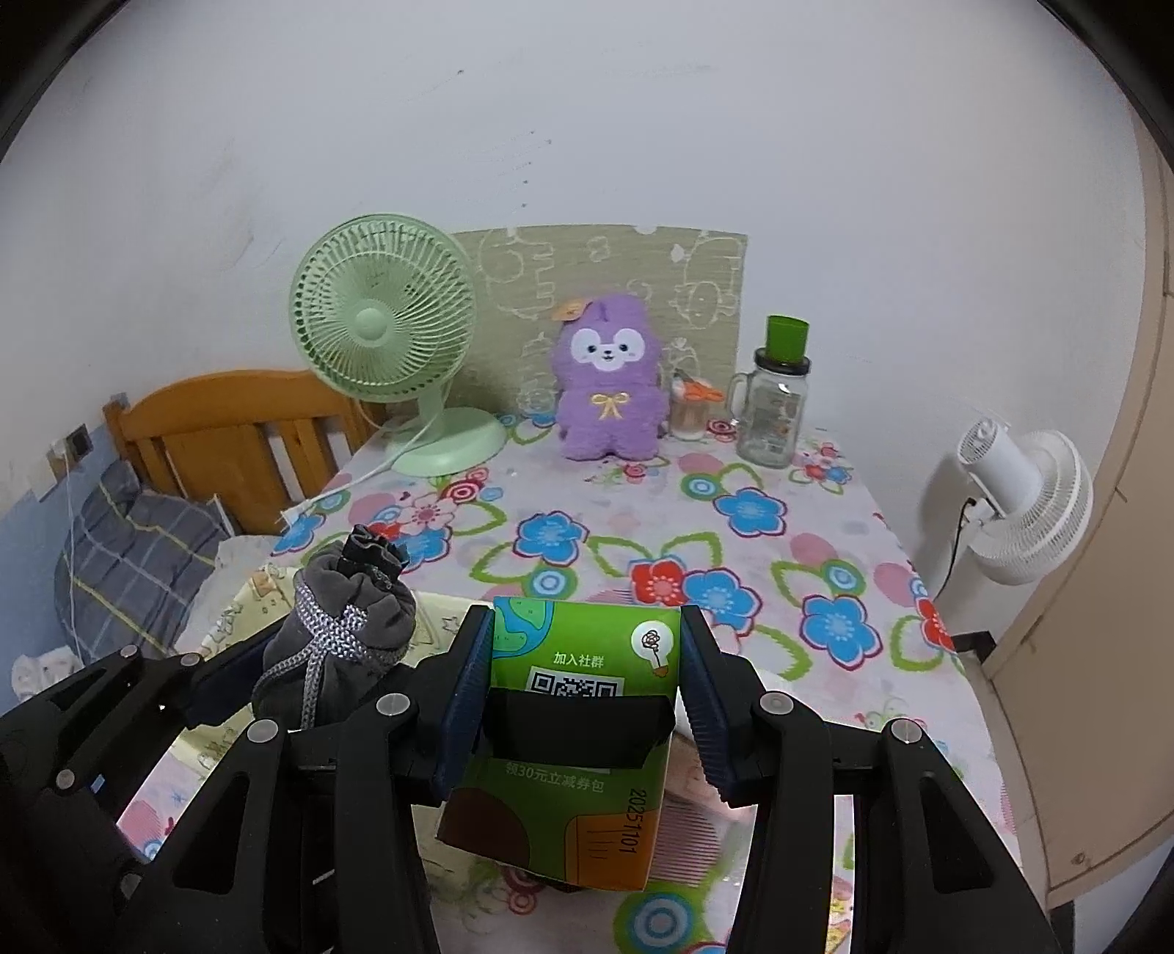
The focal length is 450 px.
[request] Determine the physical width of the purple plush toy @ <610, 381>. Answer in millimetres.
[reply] Maybe 130 mm.
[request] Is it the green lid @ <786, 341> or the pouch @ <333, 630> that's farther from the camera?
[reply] It would be the green lid.
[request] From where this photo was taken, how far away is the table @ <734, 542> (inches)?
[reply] I'd say 17.1 in.
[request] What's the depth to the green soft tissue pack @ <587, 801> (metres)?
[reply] Looks like 0.091 m.
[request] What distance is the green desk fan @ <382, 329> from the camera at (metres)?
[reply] I'd say 0.397 m.
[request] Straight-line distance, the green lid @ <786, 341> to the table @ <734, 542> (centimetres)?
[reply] Around 24.5 cm.
